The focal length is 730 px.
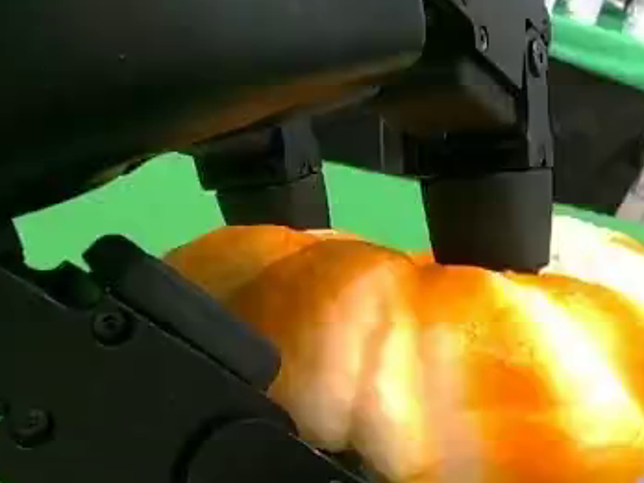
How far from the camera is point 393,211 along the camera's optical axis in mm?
447

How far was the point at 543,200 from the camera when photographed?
5.22 inches

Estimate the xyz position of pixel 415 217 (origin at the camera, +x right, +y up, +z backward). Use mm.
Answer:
(58, 15, -451)

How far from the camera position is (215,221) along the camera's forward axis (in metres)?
0.386

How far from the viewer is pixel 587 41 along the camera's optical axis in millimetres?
903

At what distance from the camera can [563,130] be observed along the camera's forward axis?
3.118 ft

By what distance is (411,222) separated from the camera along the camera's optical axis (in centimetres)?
44.1

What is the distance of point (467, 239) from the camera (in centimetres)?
13.3

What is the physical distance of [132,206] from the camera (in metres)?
0.381

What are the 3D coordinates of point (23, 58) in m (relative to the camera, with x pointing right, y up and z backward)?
(-0.023, 0.014, -0.062)

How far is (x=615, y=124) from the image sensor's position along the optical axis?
0.942m
